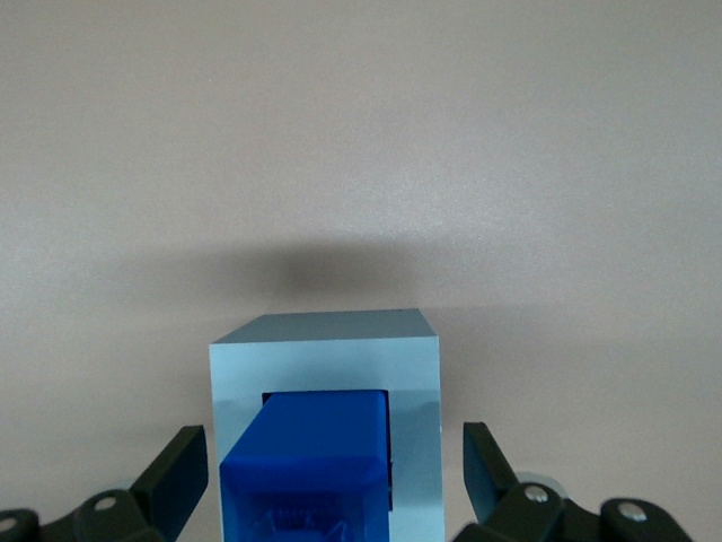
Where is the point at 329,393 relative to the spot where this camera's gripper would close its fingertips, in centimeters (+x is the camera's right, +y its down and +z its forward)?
(-0.4, -0.6, 1.4)

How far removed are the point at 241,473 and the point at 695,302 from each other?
0.255m

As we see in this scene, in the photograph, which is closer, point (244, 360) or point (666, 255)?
point (244, 360)

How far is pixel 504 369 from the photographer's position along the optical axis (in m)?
0.245

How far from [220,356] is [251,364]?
0.013 metres

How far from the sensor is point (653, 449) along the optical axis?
0.245 metres

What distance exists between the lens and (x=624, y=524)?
0.276 ft

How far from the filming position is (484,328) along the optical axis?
24.5 cm

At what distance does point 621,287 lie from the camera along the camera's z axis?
0.243 metres

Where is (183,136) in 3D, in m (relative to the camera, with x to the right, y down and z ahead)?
(-0.104, -0.077, 0.247)

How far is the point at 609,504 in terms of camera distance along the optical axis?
0.091 metres

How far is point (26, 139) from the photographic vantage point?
24.8 cm

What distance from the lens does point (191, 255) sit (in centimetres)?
24.8

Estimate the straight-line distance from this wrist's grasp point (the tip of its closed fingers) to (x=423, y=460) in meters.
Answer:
0.042

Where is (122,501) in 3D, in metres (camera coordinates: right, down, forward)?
(-0.056, 0.052, 0.098)

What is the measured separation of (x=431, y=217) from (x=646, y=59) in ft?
0.489

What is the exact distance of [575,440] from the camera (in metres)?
0.246

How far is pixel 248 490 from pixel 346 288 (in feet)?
0.461

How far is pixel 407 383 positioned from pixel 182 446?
0.276 feet

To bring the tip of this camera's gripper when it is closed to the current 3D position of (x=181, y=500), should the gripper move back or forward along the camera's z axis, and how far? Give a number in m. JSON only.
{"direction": "back", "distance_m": 0.035}

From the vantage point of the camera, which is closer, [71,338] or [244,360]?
[244,360]

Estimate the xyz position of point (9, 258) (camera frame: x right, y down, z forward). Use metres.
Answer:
(-0.207, -0.008, 0.250)

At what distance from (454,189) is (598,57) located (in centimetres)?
10.9

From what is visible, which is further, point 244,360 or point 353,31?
point 353,31

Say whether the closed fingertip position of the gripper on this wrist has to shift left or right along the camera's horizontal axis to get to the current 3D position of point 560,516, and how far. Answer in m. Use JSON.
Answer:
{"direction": "right", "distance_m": 0.049}
